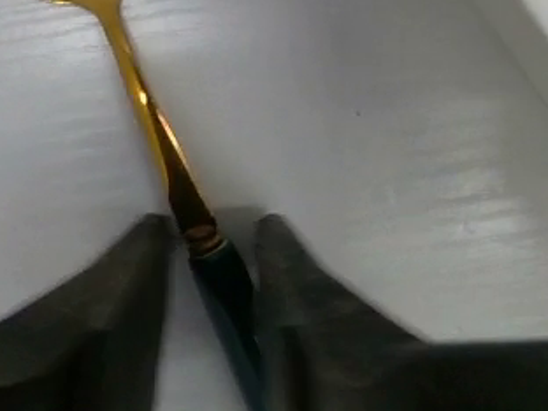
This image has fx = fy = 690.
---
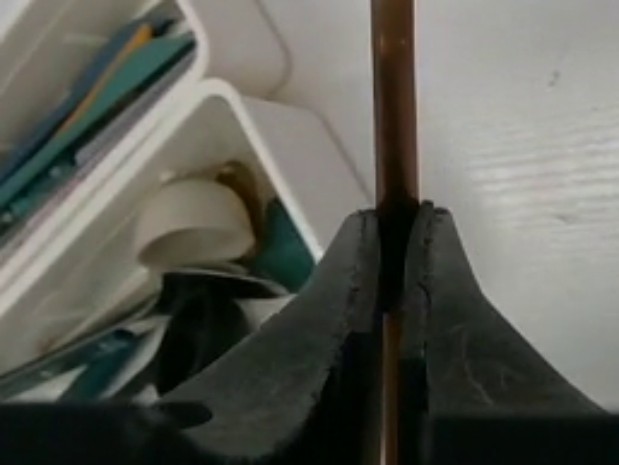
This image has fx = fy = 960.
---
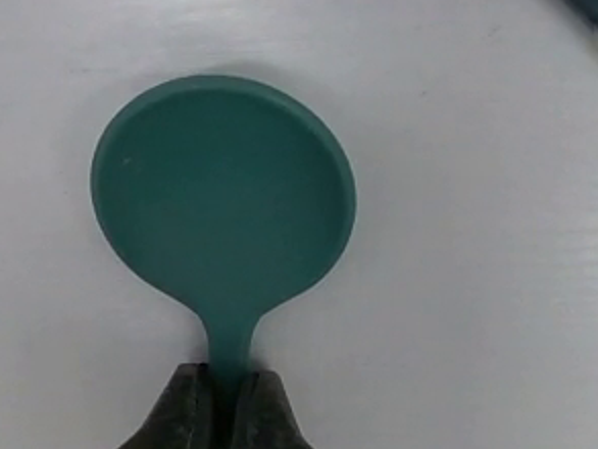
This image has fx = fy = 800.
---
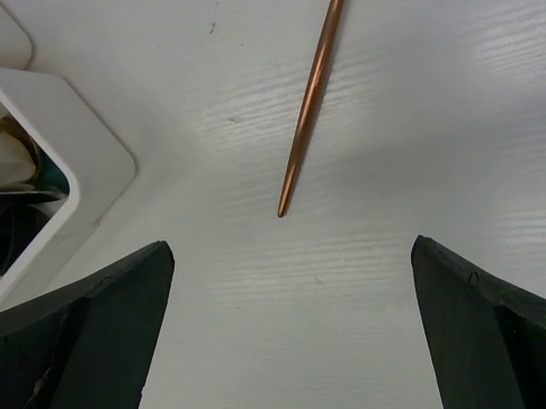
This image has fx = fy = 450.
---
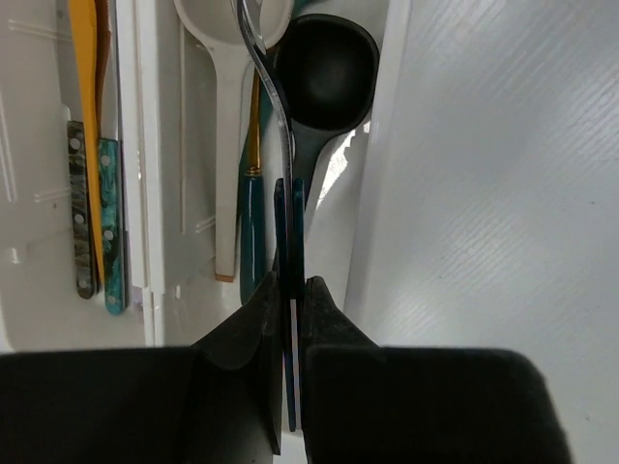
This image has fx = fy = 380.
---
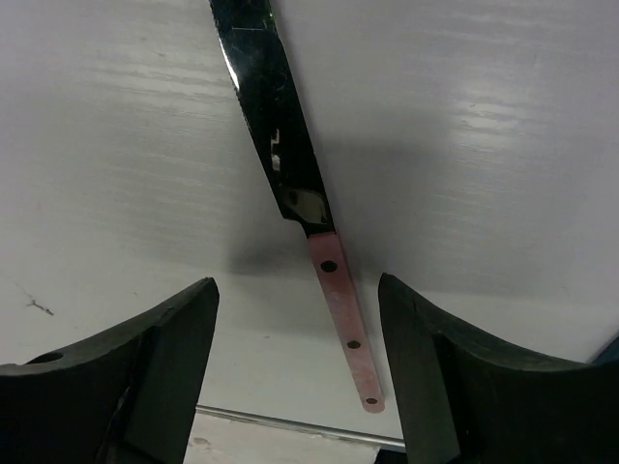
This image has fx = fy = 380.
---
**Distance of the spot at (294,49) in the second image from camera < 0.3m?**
No.

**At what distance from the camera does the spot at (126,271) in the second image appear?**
0.465m.

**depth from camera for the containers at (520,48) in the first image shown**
0.136m.

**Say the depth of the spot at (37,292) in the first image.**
0.154m.

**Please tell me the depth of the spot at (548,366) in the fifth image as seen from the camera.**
0.204m.

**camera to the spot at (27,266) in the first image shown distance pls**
0.151m.

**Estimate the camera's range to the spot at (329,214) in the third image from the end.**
0.248m.

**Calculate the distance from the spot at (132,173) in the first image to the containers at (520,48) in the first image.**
0.083m.

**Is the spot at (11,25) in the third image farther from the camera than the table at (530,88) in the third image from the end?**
No.

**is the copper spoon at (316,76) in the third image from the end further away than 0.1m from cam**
Yes.

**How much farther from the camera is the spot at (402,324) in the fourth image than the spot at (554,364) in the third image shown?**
0.110m.

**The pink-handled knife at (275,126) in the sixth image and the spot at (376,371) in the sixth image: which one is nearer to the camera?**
The pink-handled knife at (275,126) in the sixth image.

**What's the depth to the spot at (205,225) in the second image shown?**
0.385m.

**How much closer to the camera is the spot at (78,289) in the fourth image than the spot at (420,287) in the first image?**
0.054m.

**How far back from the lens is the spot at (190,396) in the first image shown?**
0.165m.

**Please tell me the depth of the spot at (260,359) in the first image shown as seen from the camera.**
0.156m.

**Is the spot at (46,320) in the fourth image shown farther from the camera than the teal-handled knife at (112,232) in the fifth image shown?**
No.

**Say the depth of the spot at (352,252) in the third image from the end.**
0.250m.

